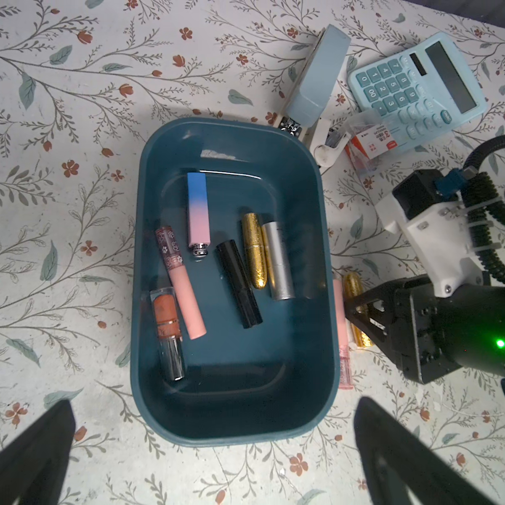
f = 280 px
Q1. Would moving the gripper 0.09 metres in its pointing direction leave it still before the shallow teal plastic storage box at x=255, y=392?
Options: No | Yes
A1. Yes

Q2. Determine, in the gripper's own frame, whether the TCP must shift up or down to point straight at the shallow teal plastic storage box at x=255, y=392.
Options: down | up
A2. down

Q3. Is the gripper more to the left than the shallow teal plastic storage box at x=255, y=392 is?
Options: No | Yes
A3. Yes

